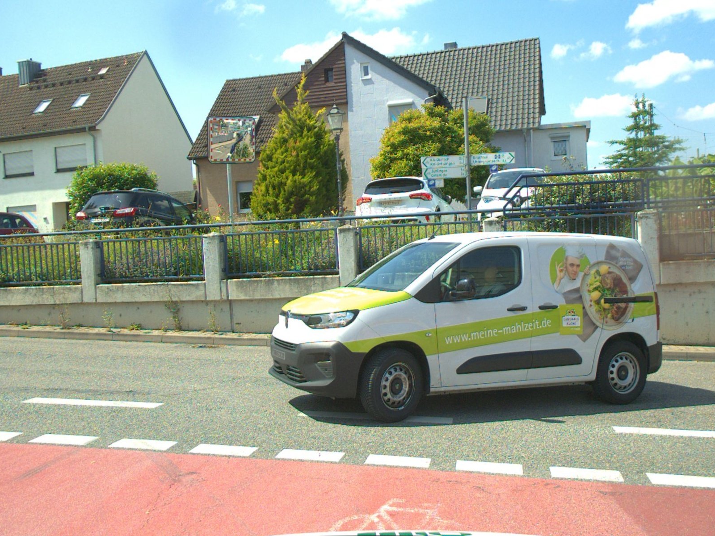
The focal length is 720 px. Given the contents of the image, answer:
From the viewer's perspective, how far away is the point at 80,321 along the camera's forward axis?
14134 mm

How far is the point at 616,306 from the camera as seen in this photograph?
7.80m

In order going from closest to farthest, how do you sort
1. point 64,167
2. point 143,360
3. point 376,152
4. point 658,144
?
point 143,360 → point 376,152 → point 64,167 → point 658,144

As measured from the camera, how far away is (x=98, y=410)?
725 centimetres

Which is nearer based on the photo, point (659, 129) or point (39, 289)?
point (39, 289)

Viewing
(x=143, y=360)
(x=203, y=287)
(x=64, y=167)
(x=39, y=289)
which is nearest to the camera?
(x=143, y=360)

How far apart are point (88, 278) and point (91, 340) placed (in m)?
1.18

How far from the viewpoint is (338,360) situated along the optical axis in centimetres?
690

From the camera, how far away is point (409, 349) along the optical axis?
701 centimetres

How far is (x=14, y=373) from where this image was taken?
9.55 m

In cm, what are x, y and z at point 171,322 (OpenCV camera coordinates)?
(-349, 98, 1365)

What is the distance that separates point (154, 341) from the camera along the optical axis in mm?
13211

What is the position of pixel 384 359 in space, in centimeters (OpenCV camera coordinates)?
(26, 84, 690)

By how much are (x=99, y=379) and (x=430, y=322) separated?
15.1 ft

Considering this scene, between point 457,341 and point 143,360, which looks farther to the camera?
point 143,360

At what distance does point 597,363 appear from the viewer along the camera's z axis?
7.74m

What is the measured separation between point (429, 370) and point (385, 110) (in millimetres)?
27113

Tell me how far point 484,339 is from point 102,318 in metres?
9.23

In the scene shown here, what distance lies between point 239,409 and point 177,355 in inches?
176

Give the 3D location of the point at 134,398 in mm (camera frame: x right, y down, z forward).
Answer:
(-2397, 1338, 7832)

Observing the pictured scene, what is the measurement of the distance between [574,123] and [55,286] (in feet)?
81.2

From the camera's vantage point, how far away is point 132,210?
17272 millimetres

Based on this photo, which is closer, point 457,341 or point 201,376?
point 457,341
